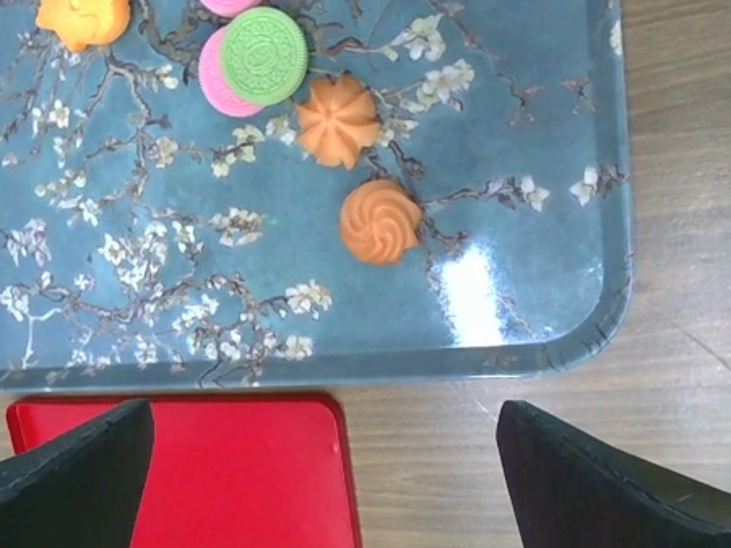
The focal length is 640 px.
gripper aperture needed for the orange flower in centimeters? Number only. 4
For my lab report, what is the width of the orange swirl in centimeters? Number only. 4
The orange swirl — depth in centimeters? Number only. 30
